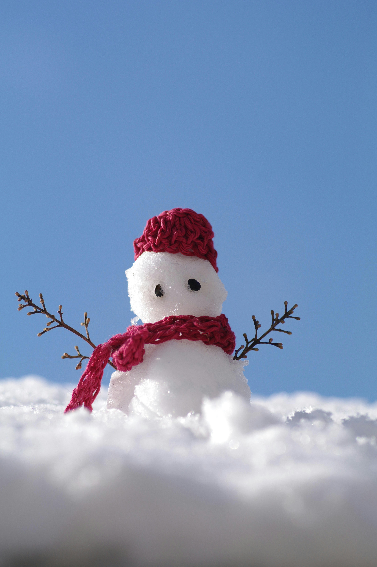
Would the snowman head at 175,269 make it through a 4 inches-wide passage?
=> Yep.
Please determine how far apart the snowman head at 175,269 and the snowman at 169,326 are. No need to be exact. Say it as you would aloud.
=> One inch.
